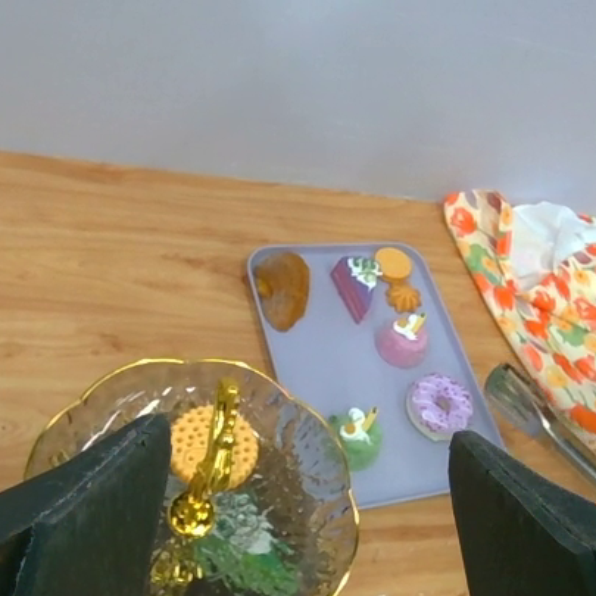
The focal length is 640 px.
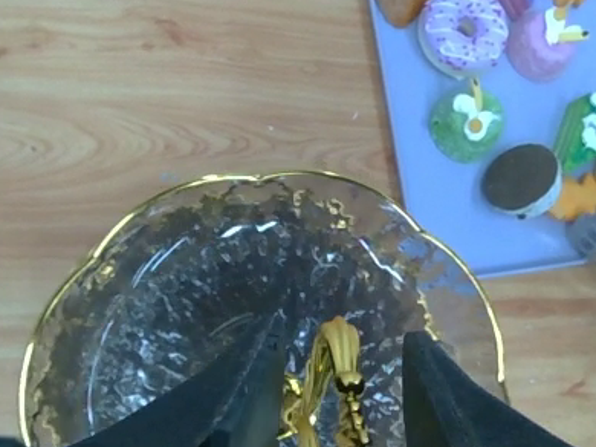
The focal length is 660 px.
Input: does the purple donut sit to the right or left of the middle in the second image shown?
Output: Right.
